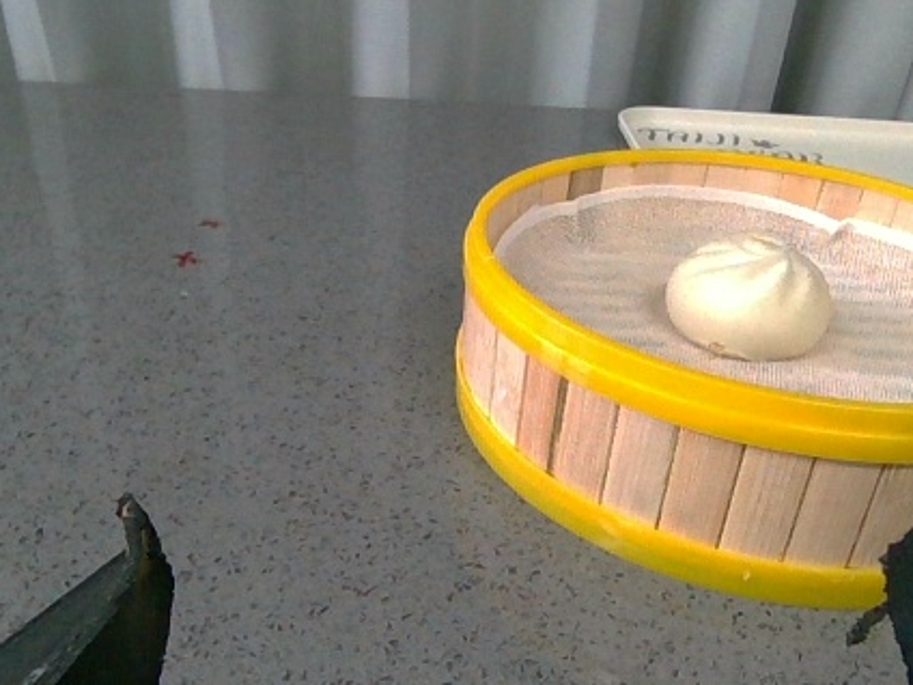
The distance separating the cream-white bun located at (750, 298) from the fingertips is 0.227 m.
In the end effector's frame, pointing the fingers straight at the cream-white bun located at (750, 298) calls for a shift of 0.098 m to the right and 0.054 m down.
